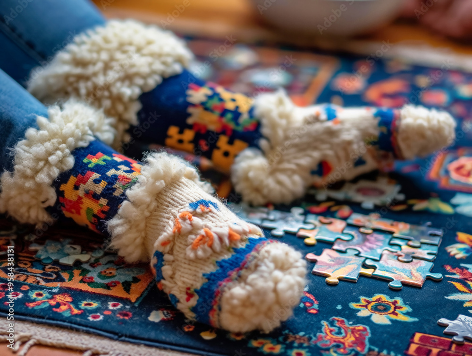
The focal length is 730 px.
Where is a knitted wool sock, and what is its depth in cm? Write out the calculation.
Pixel: (227, 117)
Edges: (48, 67), (448, 143)
Size in the image = sqrt((448 - 48)^2 + (143 - 67)^2) = 407 px
Actual size ≈ 42.0 cm
Depth = focal length * actual size / size in the image = 730 * 42.0 / 407 = 75.3 cm
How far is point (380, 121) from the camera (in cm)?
75.7
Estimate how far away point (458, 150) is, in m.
0.85
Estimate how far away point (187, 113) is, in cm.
75.3
